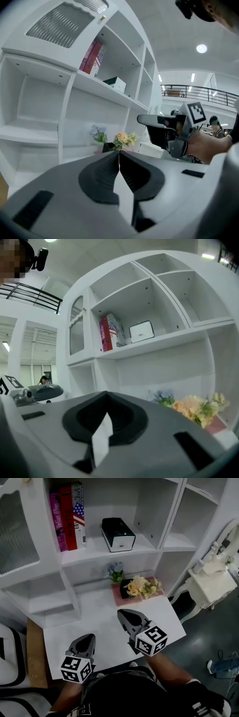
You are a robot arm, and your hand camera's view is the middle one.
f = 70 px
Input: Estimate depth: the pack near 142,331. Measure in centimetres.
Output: 26
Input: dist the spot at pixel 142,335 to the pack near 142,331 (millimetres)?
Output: 13
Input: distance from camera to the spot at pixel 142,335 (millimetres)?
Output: 257
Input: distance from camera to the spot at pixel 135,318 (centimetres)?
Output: 50
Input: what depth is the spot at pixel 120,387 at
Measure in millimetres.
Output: 524
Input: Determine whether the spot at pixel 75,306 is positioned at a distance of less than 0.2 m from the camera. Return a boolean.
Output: False
